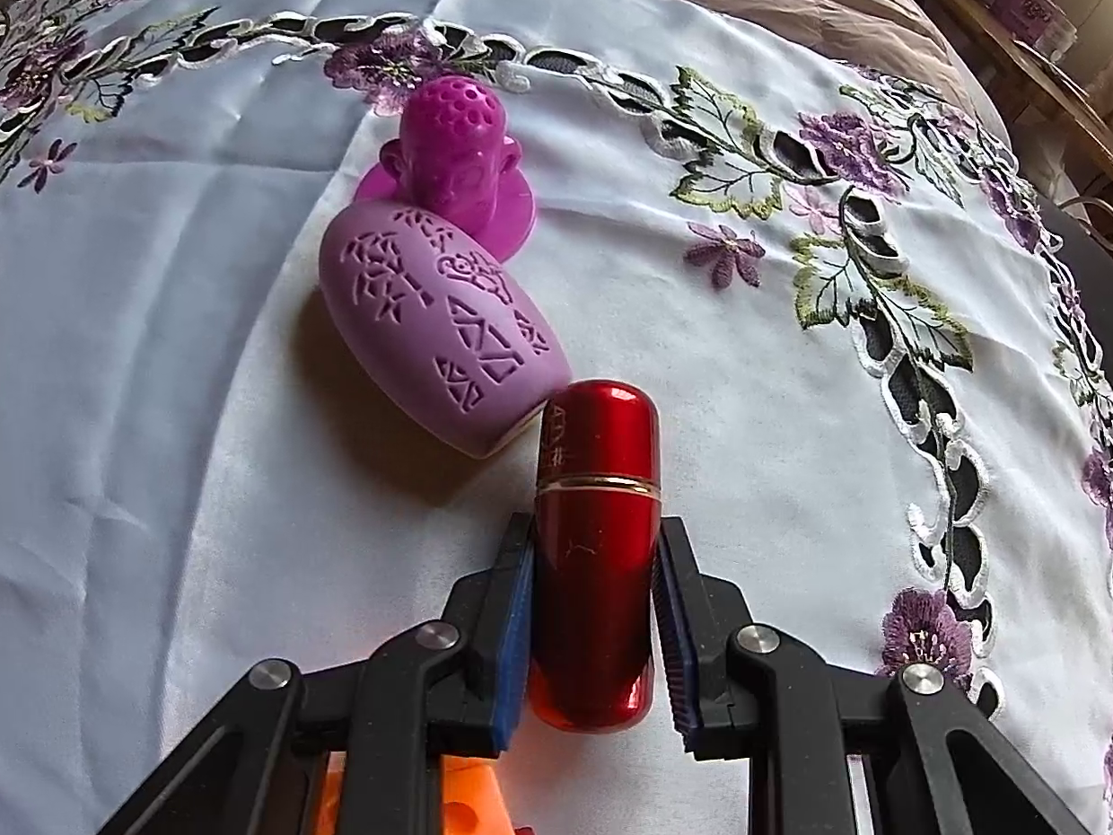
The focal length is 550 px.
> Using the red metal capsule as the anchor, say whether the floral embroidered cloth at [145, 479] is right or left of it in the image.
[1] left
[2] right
1
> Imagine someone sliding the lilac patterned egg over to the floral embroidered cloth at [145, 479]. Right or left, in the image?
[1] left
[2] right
1
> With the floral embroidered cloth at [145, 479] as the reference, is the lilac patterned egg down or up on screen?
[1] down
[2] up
2
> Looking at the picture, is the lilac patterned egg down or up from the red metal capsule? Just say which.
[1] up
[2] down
1
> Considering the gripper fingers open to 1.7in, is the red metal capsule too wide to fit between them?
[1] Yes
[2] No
2
